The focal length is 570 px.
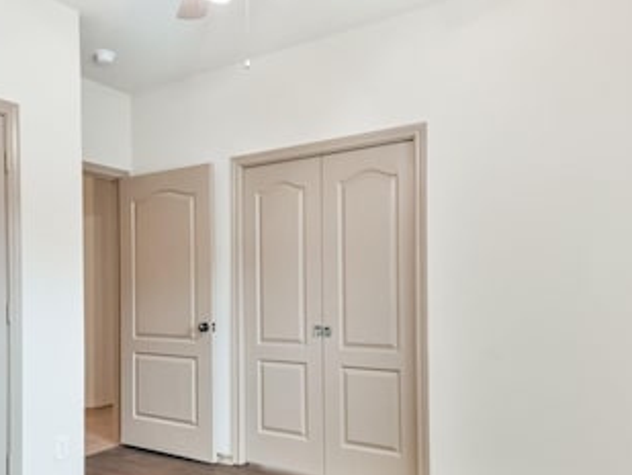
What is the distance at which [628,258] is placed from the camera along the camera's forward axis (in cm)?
290

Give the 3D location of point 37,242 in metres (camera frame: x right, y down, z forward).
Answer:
(-1.48, 0.03, 2.86)

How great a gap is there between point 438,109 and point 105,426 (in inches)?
151

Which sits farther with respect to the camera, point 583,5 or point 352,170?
point 352,170

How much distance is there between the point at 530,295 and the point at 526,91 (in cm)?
104

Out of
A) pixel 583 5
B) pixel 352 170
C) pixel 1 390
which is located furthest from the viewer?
pixel 352 170

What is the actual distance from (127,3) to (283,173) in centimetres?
138

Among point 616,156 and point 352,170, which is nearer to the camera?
point 616,156

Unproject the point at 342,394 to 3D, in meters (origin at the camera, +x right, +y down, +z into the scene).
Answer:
(0.15, 0.99, 3.57)

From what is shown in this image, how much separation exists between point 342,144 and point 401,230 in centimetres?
65

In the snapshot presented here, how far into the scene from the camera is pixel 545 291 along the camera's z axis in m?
3.04

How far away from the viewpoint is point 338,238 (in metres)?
3.66

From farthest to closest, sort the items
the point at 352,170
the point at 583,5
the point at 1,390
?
the point at 352,170, the point at 583,5, the point at 1,390

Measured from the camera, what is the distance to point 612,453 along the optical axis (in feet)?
9.34

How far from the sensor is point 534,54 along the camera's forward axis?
317cm

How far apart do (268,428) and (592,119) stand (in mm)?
2570

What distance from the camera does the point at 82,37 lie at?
138 inches

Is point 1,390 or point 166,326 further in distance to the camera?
point 166,326

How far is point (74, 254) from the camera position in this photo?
3071 millimetres

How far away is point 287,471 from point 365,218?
5.72 ft

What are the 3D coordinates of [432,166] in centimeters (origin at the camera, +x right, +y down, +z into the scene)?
(62, -38, 336)

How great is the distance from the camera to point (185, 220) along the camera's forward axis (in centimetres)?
411

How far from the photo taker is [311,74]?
12.4ft
